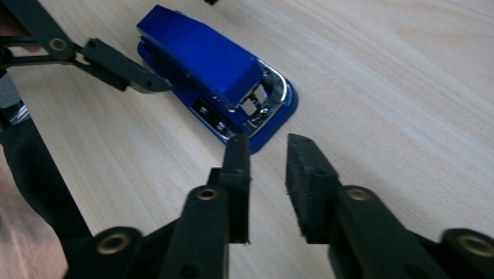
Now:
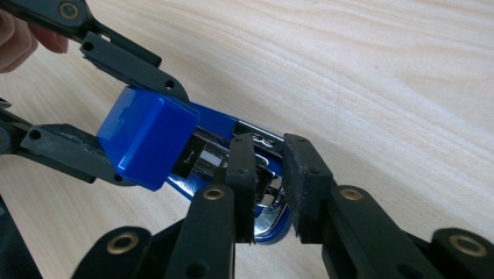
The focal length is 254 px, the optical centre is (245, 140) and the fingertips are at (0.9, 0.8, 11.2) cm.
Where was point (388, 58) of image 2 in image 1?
[386, 11]
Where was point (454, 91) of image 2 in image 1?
[437, 43]
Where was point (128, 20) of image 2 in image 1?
out of view
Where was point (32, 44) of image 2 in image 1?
out of view
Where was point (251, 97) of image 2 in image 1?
[262, 32]
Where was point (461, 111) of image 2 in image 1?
[440, 60]
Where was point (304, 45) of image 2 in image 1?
out of view
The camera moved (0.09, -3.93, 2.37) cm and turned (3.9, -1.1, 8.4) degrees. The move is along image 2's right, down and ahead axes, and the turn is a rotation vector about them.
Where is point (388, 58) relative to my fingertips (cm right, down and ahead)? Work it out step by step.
Same point in image 1: (386, 11)
Lens distortion: small
With the camera's turn undone = (386, 11) rotated by (-3.9, 1.1, -8.4) degrees = (369, 12)
Shift in y = 12 - 58 = -46 px
Pixels from centre = 12 - 140 = -128 px
Depth = (focal length · move down - pixels from centre · move ahead) / shift = (254 · (-3.93) - (-128) · 2.37) / (-46) = (-998.22 - (-303.36)) / (-46) = -694.86 / (-46) = 15.1 cm
Right of the camera = (x - centre x) · depth / focal length = (388 - 245) · 15.1 / 254 = 8.5 cm
Down from the camera = (y - centre y) · depth / focal length = (58 - 140) · 15.1 / 254 = -4.9 cm
Offset = (right, down, depth) - fingertips = (8.5, -4.9, 15.1) - (0.9, 0.8, 11.2) = (7.6, -5.7, 3.9) cm
Between the fingers? no
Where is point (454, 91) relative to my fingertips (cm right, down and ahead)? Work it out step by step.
Same point in image 1: (437, 43)
Lens distortion: small
With the camera's turn undone = (437, 43) rotated by (-3.9, 1.1, -8.4) degrees = (425, 34)
Shift in y = 34 - 91 = -57 px
Pixels from centre = 34 - 140 = -106 px
Depth = (focal length · move down - pixels from centre · move ahead) / shift = (254 · (-3.93) - (-106) · 2.37) / (-57) = (-998.22 - (-251.22)) / (-57) = -747 / (-57) = 13.1 cm
Right of the camera = (x - centre x) · depth / focal length = (454 - 245) · 13.1 / 254 = 10.8 cm
Down from the camera = (y - centre y) · depth / focal length = (91 - 140) · 13.1 / 254 = -2.5 cm
Offset = (right, down, depth) - fingertips = (10.8, -2.5, 13.1) - (0.9, 0.8, 11.2) = (9.9, -3.3, 1.9) cm
Between the fingers? no
